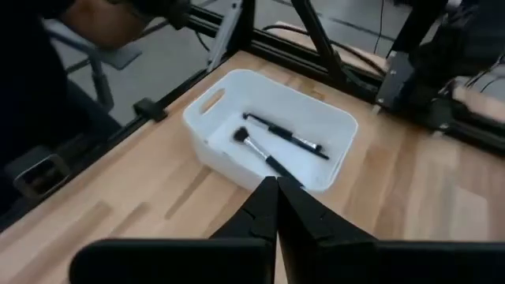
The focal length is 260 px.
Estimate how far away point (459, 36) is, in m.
0.342
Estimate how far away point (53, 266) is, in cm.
27.0
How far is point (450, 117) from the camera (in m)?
0.439
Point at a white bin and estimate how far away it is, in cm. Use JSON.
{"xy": [245, 93], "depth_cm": 40.4}
